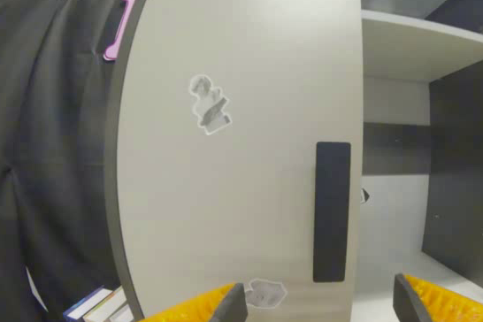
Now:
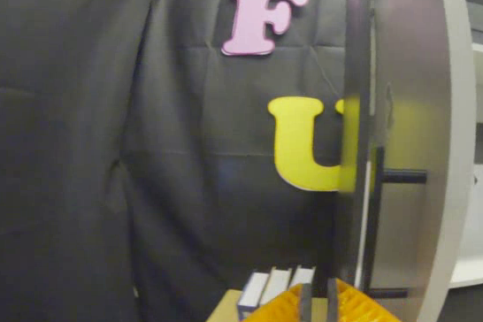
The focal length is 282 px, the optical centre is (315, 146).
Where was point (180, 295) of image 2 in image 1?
hidden
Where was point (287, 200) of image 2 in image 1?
hidden
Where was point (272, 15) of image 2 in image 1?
hidden
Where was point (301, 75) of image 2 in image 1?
hidden
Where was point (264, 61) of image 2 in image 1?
hidden
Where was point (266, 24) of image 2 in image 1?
hidden
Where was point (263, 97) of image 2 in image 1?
hidden
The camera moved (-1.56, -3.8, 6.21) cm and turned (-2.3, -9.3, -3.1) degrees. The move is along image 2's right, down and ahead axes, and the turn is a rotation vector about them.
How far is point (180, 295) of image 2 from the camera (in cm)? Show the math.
In image 1: hidden, so can't triangulate
Depth ≈ 66.3 cm
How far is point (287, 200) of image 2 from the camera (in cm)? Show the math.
In image 1: hidden, so can't triangulate
Depth ≈ 67.3 cm
